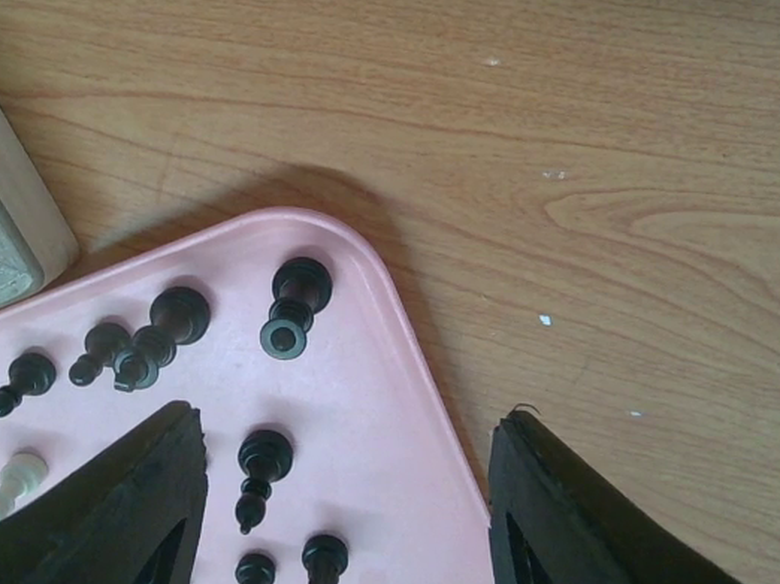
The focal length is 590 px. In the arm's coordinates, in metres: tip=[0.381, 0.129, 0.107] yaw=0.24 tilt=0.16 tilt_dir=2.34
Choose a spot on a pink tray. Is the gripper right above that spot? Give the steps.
Pink tray: at (393, 487)
Going straight down, the gripper lands at: (376, 262)
Error right in the picture ≈ 0.007 m
Error up in the picture ≈ -0.093 m
Picture right, in the arm's axes = (cos(yaw), sin(yaw)) = (cos(0.24), sin(0.24)) = (0.971, 0.238)
Picture up, in the arm's axes = (-sin(yaw), cos(yaw)) = (-0.238, 0.971)
Move = error right · picture right + error up · picture up = 0.007 · (0.971, 0.238) + (-0.093) · (-0.238, 0.971) = (0.029, -0.089) m
New position = tip + move = (0.381, 0.129) + (0.029, -0.089) = (0.410, 0.040) m
Length of the move = √(0.029² + (-0.089)²) = 0.094 m
Lined up (within 0.02 m)? 0.094 ≥ 0.02, so no
